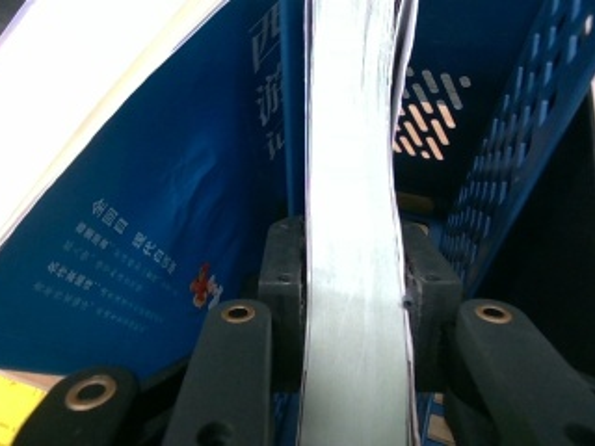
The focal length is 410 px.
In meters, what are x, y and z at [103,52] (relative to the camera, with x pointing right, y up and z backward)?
(-0.052, 0.046, -0.109)

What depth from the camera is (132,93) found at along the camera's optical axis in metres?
0.102

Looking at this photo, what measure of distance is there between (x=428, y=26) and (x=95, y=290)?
0.642 feet

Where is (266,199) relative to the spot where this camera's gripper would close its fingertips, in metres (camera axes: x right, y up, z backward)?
(-0.028, 0.019, -0.116)

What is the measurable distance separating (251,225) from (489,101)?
0.506 ft

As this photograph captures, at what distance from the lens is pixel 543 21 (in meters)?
0.159

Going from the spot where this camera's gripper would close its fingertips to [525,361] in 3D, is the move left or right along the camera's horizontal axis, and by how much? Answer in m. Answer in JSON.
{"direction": "right", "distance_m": 0.022}

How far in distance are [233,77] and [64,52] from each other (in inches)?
2.01

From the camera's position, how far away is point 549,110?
0.421ft

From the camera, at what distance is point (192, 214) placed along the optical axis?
6.27 inches

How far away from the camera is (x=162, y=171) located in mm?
131

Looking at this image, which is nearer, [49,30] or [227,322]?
[227,322]

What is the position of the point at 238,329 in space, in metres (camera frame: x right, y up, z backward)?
(-0.010, -0.018, -0.067)

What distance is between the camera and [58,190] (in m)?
0.096

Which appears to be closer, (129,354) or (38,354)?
(38,354)

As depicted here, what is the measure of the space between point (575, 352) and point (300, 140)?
0.359ft

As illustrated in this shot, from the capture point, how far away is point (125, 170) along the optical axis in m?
0.114

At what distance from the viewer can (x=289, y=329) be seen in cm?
7.7

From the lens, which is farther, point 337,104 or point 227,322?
point 337,104

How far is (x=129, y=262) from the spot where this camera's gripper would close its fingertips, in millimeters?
69

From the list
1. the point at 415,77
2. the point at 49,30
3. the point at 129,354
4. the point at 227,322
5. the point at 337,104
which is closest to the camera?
the point at 227,322

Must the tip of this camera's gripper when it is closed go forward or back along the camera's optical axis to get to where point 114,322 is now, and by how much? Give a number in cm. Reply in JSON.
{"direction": "forward", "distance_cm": 2.3}

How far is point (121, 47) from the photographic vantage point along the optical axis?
0.359 feet

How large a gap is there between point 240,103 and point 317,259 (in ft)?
0.313

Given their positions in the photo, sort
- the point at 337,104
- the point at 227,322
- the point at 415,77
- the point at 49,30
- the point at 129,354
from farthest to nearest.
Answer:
1. the point at 415,77
2. the point at 129,354
3. the point at 49,30
4. the point at 337,104
5. the point at 227,322

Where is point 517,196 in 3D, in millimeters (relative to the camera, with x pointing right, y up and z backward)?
(74, 9, -134)

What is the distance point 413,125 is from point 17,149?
23.6cm
